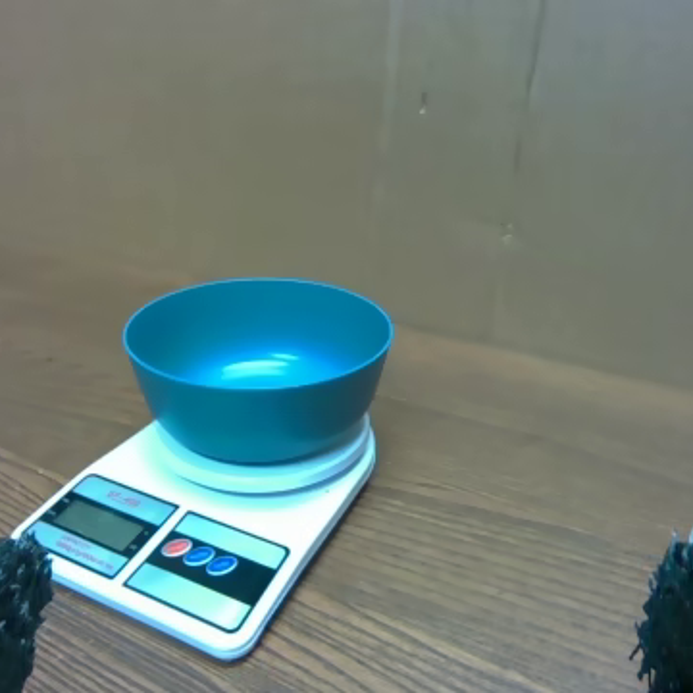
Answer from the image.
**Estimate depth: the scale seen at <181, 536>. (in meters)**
0.337 m

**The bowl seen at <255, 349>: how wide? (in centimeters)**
13.5 cm

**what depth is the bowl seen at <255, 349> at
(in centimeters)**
47.0 cm

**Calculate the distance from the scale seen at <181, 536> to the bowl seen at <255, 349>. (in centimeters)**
16.8 cm

